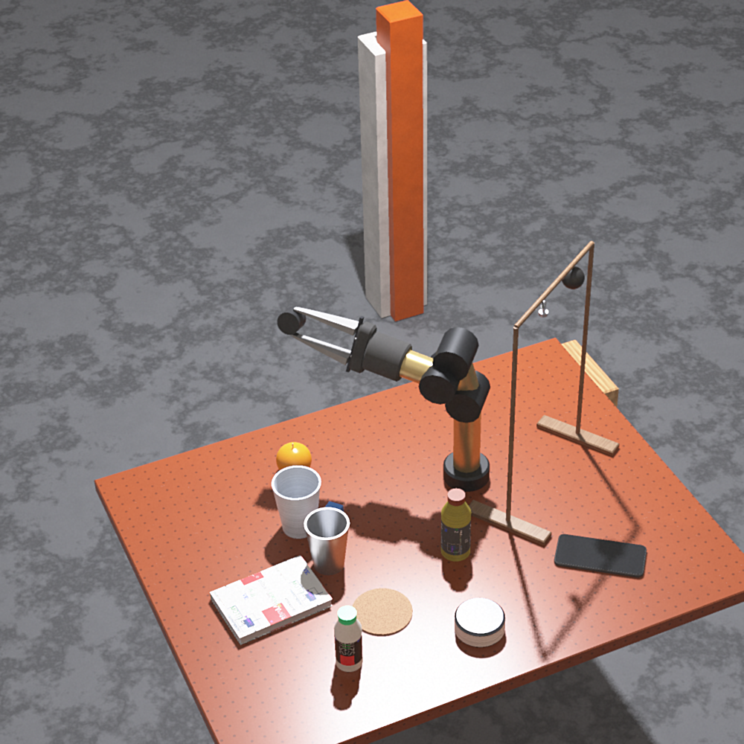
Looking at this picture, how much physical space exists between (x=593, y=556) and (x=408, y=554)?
32.3cm

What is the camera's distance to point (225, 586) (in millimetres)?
2864

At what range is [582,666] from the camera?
146.36 inches

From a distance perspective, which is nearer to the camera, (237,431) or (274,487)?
(274,487)

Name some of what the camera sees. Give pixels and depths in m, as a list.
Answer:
- cylinder (290,321): 2.958 m
- bottle (348,640): 2.687 m

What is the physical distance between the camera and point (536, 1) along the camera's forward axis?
6.144 metres

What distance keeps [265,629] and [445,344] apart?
576 mm

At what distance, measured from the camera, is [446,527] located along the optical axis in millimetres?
2878

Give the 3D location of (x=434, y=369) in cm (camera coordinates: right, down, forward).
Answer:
(10.7, -0.4, 288.5)

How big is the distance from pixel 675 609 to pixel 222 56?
356.8 centimetres

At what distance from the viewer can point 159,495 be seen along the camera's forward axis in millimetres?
3066

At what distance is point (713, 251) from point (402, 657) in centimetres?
249.9

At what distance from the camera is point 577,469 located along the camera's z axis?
309.7cm

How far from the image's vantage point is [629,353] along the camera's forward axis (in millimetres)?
4559

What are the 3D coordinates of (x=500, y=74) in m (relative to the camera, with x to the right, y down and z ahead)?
(0.441, -1.024, 5.743)

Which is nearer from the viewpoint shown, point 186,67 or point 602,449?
point 602,449

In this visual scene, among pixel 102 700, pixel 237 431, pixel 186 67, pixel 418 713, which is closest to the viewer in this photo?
pixel 418 713

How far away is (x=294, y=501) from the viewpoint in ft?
9.511
